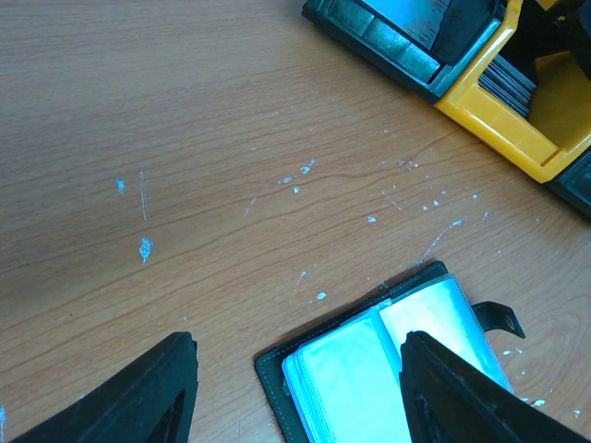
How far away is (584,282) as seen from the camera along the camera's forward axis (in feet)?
1.08

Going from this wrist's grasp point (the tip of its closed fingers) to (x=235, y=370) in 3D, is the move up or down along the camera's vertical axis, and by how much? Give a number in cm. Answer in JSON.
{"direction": "down", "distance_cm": 4.8}

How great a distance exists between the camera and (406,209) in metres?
0.27

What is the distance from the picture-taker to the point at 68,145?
0.20 metres

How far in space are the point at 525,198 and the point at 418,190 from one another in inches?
4.86

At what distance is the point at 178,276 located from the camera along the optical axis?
7.93 inches

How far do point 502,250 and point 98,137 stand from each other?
31.0cm

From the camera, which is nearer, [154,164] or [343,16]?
[154,164]

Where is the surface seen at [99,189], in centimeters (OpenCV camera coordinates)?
(-10.6, -1.8, 19.7)

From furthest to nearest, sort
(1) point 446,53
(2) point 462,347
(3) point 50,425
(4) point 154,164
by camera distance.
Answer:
(1) point 446,53 > (2) point 462,347 > (4) point 154,164 > (3) point 50,425

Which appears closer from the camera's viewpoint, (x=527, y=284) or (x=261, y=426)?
(x=261, y=426)

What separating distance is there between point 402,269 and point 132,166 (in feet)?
0.62

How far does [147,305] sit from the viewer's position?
192mm

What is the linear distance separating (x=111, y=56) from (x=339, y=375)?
0.764ft

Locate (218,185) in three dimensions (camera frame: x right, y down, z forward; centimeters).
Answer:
(-4.6, -2.3, 22.3)

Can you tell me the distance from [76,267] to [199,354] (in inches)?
3.11

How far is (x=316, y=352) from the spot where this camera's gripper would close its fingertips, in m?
0.12

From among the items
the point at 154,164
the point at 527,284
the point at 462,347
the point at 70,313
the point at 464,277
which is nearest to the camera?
the point at 70,313

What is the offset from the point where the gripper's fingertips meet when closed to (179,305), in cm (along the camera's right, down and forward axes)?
(-6.3, 1.0, 10.3)

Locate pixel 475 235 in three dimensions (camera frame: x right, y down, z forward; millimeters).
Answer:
(149, 11, 292)

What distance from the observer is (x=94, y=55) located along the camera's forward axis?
0.21 m

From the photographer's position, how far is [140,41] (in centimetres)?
22.7

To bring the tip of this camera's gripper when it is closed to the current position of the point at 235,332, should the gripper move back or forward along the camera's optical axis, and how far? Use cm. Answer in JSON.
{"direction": "forward", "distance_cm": 11.0}

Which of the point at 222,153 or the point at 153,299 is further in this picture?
the point at 222,153

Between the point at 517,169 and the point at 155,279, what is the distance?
325 millimetres

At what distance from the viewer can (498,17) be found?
0.24 metres

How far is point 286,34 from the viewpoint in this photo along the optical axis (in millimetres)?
271
